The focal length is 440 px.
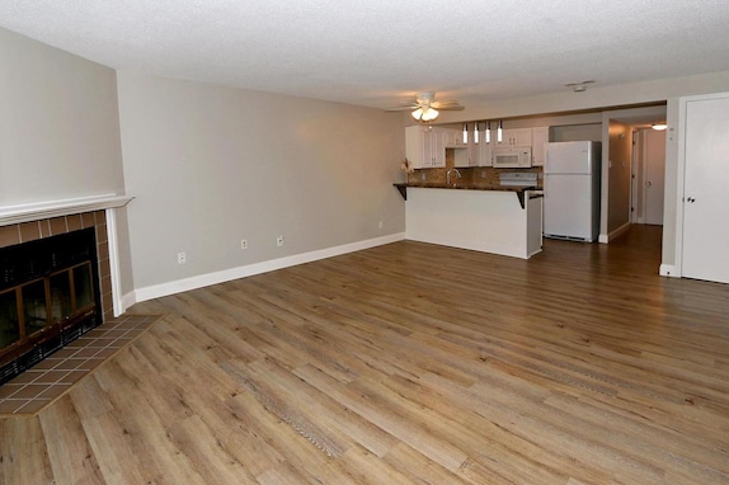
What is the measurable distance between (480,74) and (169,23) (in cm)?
294

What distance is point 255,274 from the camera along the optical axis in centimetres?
558

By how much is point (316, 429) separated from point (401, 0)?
7.99ft

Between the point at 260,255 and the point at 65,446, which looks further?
the point at 260,255

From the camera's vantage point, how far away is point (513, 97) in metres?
6.03

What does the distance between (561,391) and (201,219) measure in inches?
161

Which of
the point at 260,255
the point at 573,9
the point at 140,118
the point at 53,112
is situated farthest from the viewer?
the point at 260,255

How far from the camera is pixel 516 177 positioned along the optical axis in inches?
333

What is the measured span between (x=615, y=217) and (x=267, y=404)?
24.9 feet

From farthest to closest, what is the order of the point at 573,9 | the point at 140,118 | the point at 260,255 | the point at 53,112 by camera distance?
the point at 260,255
the point at 140,118
the point at 53,112
the point at 573,9

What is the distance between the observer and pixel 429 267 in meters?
5.79

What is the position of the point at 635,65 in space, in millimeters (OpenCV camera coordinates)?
(2642, -1727, 4145)

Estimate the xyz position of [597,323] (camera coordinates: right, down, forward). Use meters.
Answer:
(1.97, 0.68, 3.63)

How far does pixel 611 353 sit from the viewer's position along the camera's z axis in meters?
3.04

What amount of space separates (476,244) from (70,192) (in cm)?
521

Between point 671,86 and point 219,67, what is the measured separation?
4.88 metres

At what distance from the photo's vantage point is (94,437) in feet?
7.52

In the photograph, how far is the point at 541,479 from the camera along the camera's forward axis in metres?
1.87

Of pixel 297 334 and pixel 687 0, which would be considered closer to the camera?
pixel 687 0

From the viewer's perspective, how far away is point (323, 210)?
6.36 metres

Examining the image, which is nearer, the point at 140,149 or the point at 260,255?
the point at 140,149

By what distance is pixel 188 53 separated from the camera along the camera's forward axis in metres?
3.63

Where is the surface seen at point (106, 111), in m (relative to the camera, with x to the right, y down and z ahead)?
(-2.38, -1.21, 4.07)
